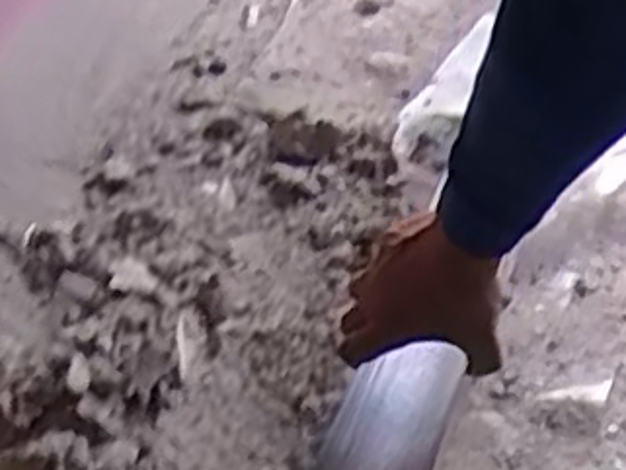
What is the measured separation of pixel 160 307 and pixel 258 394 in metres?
0.126

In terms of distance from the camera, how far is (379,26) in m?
1.321

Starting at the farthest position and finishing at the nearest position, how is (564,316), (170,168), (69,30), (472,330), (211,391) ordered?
(69,30) → (170,168) → (564,316) → (211,391) → (472,330)

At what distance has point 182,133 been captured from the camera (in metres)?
1.180

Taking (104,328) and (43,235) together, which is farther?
(43,235)

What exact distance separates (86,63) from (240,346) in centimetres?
45.5

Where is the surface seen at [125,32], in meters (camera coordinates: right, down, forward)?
(-0.215, -0.235, 1.292)

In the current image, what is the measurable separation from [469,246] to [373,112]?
0.563 m

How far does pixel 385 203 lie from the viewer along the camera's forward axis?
3.601ft

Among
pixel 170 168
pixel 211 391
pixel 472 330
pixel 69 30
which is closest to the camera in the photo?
pixel 472 330

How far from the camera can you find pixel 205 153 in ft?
3.801

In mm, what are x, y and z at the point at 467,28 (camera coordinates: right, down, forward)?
(187, -251, 1311)

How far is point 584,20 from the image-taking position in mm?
459

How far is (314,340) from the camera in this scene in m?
0.961

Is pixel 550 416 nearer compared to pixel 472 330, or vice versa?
pixel 472 330

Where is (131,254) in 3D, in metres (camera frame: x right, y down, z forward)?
(-0.167, 0.018, 1.032)

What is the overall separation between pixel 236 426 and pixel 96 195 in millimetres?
322

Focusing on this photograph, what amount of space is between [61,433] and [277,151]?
1.331 feet

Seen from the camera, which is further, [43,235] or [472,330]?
[43,235]

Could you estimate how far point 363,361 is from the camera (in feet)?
2.563

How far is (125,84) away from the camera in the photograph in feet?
4.094

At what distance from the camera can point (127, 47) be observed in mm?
1283

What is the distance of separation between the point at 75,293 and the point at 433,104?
439 mm
